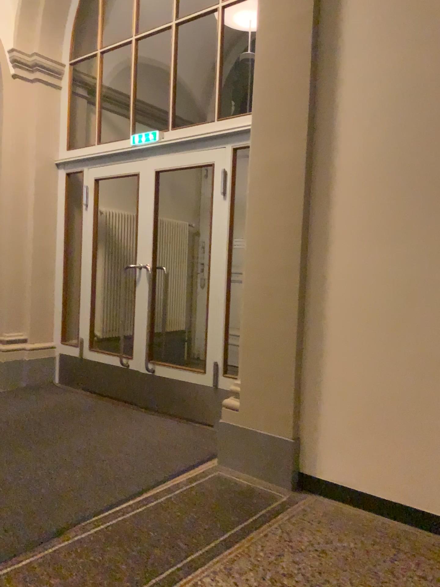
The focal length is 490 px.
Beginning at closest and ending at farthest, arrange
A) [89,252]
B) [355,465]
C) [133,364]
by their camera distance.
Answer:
[355,465]
[133,364]
[89,252]

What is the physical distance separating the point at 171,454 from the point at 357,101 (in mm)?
2409

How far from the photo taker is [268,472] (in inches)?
113

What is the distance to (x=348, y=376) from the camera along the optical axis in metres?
2.65

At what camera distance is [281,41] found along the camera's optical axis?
9.23ft

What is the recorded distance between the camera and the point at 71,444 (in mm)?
3244

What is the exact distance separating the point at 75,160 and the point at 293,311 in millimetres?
3087

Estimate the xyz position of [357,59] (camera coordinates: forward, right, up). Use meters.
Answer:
(2.61, 0.74, 1.22)

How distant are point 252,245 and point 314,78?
1005 mm

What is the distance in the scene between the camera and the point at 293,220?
2762mm

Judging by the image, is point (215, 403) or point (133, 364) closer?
point (215, 403)

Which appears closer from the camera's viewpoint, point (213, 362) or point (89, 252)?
point (213, 362)

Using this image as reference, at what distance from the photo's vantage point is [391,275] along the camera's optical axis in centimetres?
250

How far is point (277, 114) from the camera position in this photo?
2820 mm

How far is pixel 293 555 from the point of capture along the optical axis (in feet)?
6.95

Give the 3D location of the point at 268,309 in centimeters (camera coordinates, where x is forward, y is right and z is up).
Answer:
(288, 29, -13)

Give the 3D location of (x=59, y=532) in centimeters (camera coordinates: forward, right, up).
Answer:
(221, -72, -111)

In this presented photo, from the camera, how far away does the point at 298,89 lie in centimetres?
274

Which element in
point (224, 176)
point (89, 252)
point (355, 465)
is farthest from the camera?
point (89, 252)

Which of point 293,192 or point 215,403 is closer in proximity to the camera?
point 293,192

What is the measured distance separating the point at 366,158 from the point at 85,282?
309cm

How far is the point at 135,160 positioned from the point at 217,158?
908mm

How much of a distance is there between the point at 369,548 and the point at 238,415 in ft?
3.45
